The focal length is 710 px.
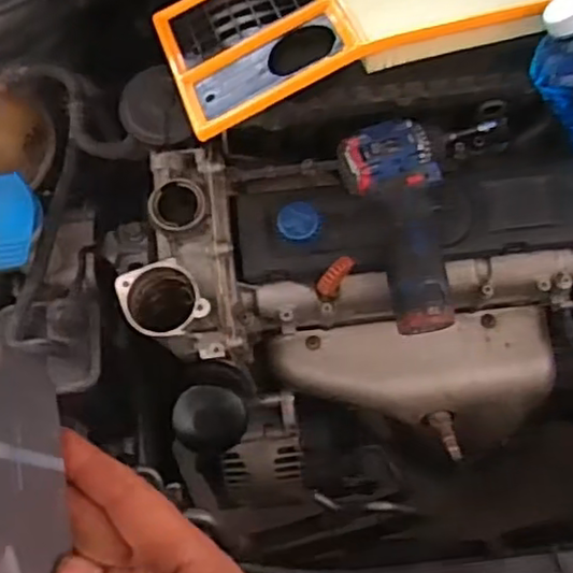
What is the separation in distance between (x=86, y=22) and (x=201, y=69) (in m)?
0.260

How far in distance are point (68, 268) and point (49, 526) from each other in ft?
1.783

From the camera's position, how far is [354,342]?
791 millimetres

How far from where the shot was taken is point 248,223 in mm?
717

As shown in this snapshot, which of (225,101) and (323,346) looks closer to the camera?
(225,101)

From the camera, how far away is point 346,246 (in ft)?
2.278

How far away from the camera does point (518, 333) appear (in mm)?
790

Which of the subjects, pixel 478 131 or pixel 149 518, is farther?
pixel 478 131

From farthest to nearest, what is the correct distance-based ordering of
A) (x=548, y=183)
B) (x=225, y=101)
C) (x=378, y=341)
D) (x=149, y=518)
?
(x=378, y=341)
(x=548, y=183)
(x=225, y=101)
(x=149, y=518)

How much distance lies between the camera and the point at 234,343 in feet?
2.283

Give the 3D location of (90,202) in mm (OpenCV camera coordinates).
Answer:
(-223, -96, 830)

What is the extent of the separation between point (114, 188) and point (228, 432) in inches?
12.68

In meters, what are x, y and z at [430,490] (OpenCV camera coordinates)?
(0.290, 0.410, 1.400)

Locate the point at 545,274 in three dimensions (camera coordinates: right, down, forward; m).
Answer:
(0.270, -0.012, 0.723)

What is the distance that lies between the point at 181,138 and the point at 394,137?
217 millimetres

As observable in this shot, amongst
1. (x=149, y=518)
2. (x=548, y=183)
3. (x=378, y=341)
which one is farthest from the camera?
(x=378, y=341)

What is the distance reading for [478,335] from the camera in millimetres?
787

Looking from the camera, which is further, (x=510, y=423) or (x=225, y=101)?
(x=510, y=423)

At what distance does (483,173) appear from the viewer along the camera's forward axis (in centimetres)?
71.7

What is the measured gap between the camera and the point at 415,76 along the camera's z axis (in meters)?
0.691

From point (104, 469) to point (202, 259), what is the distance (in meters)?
0.398

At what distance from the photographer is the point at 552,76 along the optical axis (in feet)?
2.100

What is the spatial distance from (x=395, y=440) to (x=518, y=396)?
0.240 m
